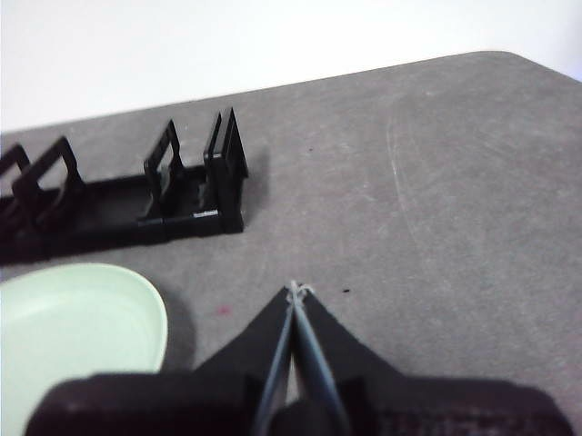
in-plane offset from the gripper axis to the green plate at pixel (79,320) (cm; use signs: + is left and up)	[16, -11]
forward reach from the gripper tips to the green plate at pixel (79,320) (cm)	14
